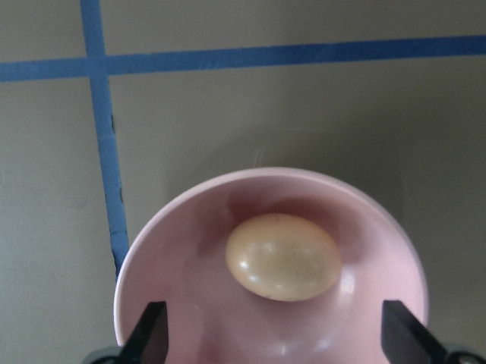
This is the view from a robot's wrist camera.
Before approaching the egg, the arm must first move 5 mm right and 22 mm up.
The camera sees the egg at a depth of 166 mm.
